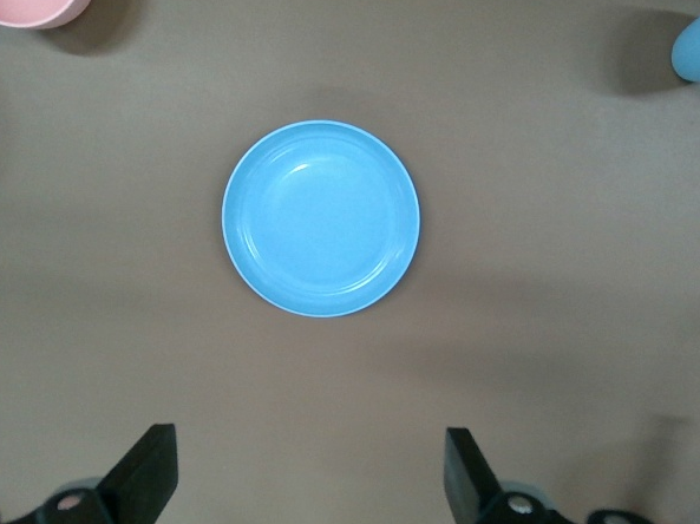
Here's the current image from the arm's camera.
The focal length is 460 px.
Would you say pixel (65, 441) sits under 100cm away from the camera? Yes.
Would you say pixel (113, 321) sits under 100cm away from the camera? Yes.
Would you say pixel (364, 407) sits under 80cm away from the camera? Yes.
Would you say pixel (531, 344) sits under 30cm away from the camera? No.
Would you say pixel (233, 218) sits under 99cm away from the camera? Yes.
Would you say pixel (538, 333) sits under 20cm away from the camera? No.
